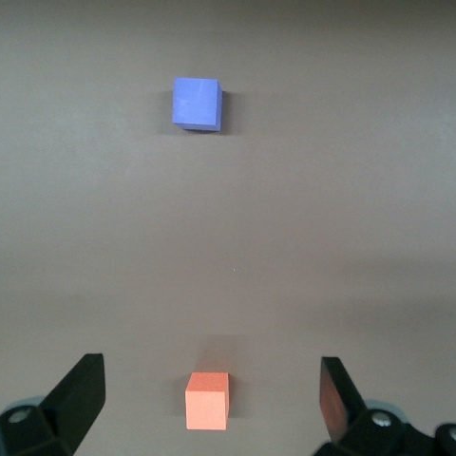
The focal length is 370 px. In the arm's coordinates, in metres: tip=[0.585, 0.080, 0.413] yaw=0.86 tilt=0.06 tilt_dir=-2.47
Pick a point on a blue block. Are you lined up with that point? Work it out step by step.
Blue block: at (198, 97)
Where the gripper would land: (246, 239)
Offset right in the image: about -0.061 m
Offset up in the image: about 0.202 m
Image right, in the arm's axes = (cos(yaw), sin(yaw)) = (cos(0.86), sin(0.86)) = (0.652, 0.758)
Image up, in the arm's axes = (-sin(yaw), cos(yaw)) = (-0.758, 0.652)
Move = offset right * image right + offset up * image up = -0.061 * (0.652, 0.758) + 0.202 * (-0.758, 0.652) = (-0.193, 0.085) m
Target = tip + move = (0.585, 0.080) + (-0.193, 0.085) = (0.392, 0.165) m
Distance to move = sqrt((-0.193)^2 + 0.085^2) = 0.211 m
Lined up (within 0.02 m)? 0.211 >= 0.02, so no
